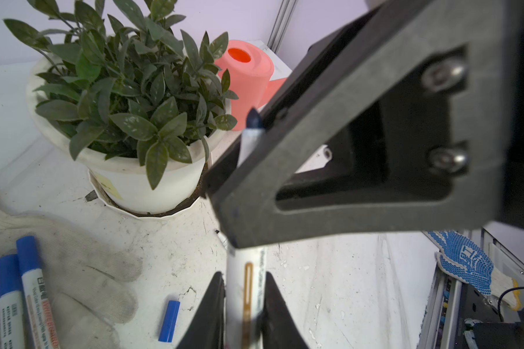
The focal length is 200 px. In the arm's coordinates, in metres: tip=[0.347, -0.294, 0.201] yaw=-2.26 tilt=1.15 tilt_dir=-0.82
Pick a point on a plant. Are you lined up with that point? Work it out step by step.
Plant: pixel (136, 99)
Where the gripper would land, going straight down: (243, 285)
Offset right in the image ≈ -0.081 m
Offset up in the image ≈ 0.113 m
Image right, in the arm's axes = (cos(yaw), sin(yaw)) = (cos(-2.26), sin(-2.26)) = (-0.636, -0.772)
Image up, in the arm's axes = (-sin(yaw), cos(yaw)) = (0.772, -0.636)
Move = offset right × image right + offset up × image up = -0.081 × (-0.636, -0.772) + 0.113 × (0.772, -0.636) = (0.139, -0.009) m
Goal = tip + move = (0.347, -0.294) + (0.139, -0.009) = (0.486, -0.303) m
Length of the move = √(0.139² + (-0.009)²) = 0.139 m
Lined up (within 0.02 m)? 0.139 ≥ 0.02, so no
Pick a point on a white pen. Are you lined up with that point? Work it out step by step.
White pen: pixel (245, 259)
Where the gripper would land, going straight down: (243, 285)
Offset right in the image ≈ -0.011 m
Offset up in the image ≈ 0.000 m
Image right, in the arm's axes = (cos(yaw), sin(yaw)) = (cos(-2.26), sin(-2.26)) = (-0.636, -0.772)
Image up, in the arm's axes = (-sin(yaw), cos(yaw)) = (0.772, -0.636)
Move = offset right × image right + offset up × image up = -0.011 × (-0.636, -0.772) + 0.000 × (0.772, -0.636) = (0.007, 0.008) m
Goal = tip + move = (0.347, -0.294) + (0.007, 0.008) = (0.354, -0.286) m
Length of the move = √(0.007² + 0.008²) = 0.011 m
Lined up (within 0.02 m)? 0.011 < 0.02, so yes
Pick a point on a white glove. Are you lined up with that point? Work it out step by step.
White glove: pixel (84, 268)
Where the gripper would land, going straight down: (243, 285)
Offset right in the image ≈ -0.131 m
Offset up in the image ≈ 0.037 m
Image right, in the arm's axes = (cos(yaw), sin(yaw)) = (cos(-2.26), sin(-2.26)) = (-0.636, -0.772)
Image up, in the arm's axes = (-sin(yaw), cos(yaw)) = (0.772, -0.636)
Move = offset right × image right + offset up × image up = -0.131 × (-0.636, -0.772) + 0.037 × (0.772, -0.636) = (0.112, 0.078) m
Goal = tip + move = (0.347, -0.294) + (0.112, 0.078) = (0.459, -0.216) m
Length of the move = √(0.112² + 0.078²) = 0.136 m
Lined up (within 0.02 m)? 0.136 ≥ 0.02, so no
